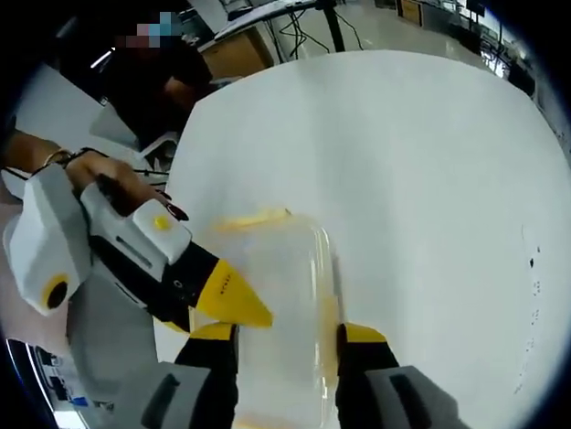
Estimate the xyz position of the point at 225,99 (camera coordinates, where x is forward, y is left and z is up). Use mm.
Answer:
(366, 135, 264)

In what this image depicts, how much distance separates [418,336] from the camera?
12.4 centimetres

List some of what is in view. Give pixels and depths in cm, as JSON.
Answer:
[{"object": "container", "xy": [278, 290], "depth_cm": 18.5}]

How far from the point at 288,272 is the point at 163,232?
0.138 meters

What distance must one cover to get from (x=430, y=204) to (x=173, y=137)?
84.9 centimetres

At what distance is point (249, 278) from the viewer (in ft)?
0.652

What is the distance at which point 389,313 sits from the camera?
144mm

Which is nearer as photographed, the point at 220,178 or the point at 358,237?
the point at 358,237

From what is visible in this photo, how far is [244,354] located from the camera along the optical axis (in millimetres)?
170

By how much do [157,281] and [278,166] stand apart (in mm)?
197

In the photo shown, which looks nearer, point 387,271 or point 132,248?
point 132,248

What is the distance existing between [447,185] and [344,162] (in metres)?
0.130

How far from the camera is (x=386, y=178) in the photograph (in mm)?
191

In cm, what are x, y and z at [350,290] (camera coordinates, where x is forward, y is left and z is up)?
(16.5, -6.2, -7.1)

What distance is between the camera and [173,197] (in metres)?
0.297

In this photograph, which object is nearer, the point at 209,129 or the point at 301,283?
the point at 301,283

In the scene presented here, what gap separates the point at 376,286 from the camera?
0.158 m

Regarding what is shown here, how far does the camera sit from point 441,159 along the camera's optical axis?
17.5cm
